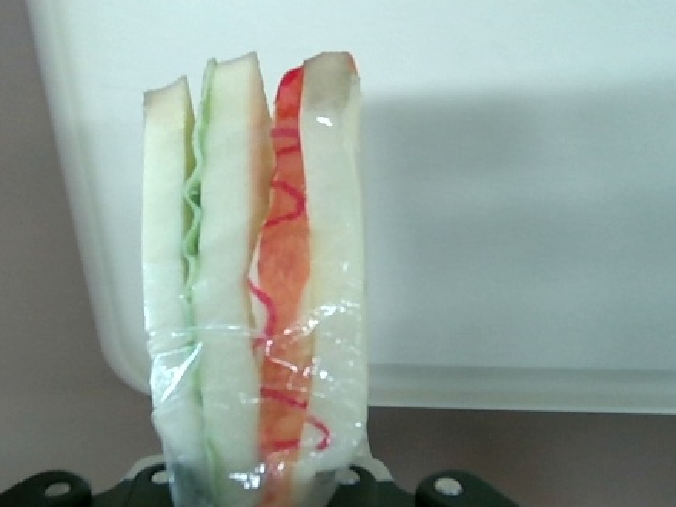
- Point to the sandwich.
- column 257, row 308
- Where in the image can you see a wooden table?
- I don't see any wooden table in this image.
- Compare the depth of point column 467, row 306 and point column 96, row 452. Which is farther? Answer in a sentence.
- Of point column 467, row 306 and point column 96, row 452, the one sitting further away is point column 96, row 452.
- How far is the tray at pixel column 587, row 169 from where the picture was taken? Report lengths in metres. Answer in a sentence.
- Relative to the camera, the tray at pixel column 587, row 169 sits at a depth of 0.27 m.
